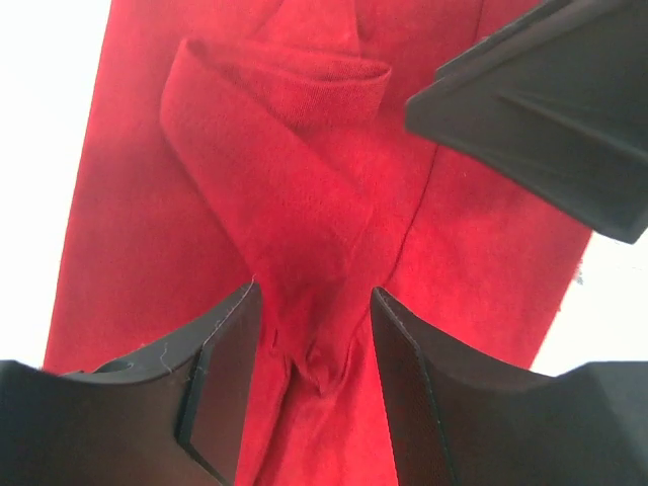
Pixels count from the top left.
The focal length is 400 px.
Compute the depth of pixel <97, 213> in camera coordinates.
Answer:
Estimated at 17.1 centimetres.
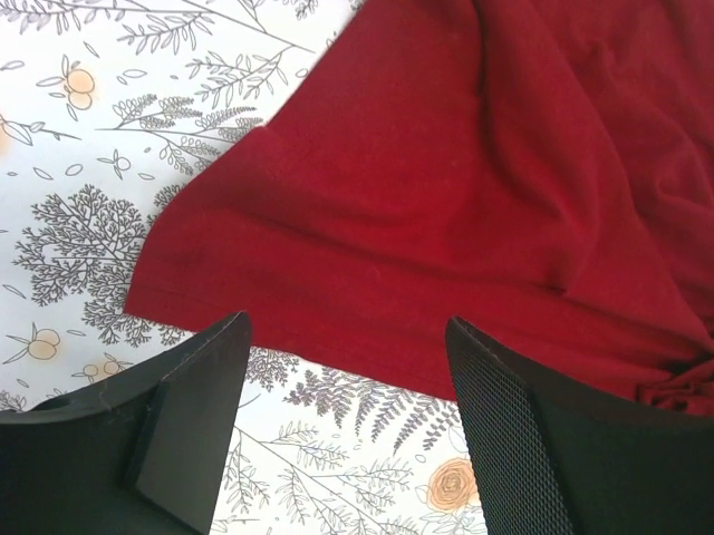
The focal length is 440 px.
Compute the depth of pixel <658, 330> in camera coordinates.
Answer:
Estimated at 30.3 centimetres.
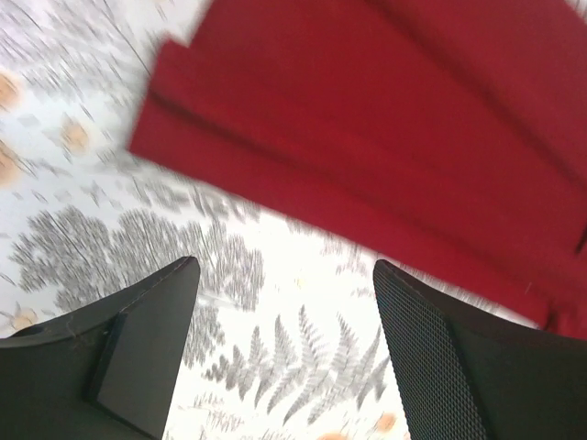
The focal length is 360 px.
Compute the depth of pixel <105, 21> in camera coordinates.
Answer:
Estimated at 20.3 centimetres.
